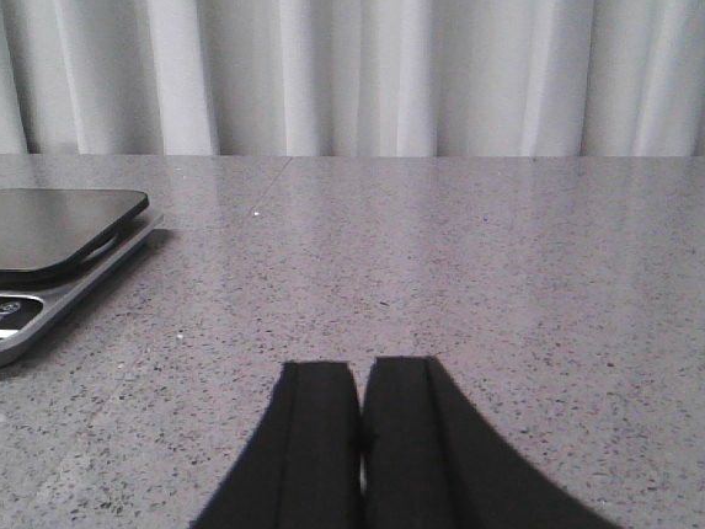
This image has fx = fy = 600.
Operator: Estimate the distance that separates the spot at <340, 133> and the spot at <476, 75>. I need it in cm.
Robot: 16.7 cm
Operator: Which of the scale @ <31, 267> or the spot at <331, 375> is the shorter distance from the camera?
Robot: the spot at <331, 375>
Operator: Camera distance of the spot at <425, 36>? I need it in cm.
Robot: 64.6 cm
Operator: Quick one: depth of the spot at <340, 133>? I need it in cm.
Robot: 71.0 cm
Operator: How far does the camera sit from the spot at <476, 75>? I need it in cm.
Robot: 67.2 cm
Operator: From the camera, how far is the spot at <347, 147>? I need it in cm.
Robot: 71.5 cm
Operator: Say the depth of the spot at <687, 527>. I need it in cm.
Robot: 21.7 cm
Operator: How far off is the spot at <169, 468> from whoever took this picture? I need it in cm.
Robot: 24.6 cm
